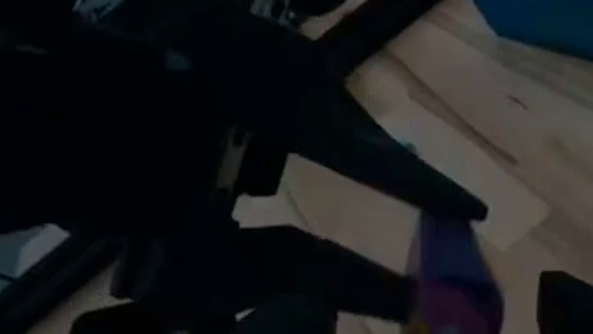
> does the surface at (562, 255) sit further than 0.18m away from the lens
Yes
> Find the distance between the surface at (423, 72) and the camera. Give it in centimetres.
51cm
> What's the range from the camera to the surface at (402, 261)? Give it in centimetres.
37cm
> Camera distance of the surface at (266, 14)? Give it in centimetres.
17cm
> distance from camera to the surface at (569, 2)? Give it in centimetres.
36cm
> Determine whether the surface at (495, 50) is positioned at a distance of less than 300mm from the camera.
No
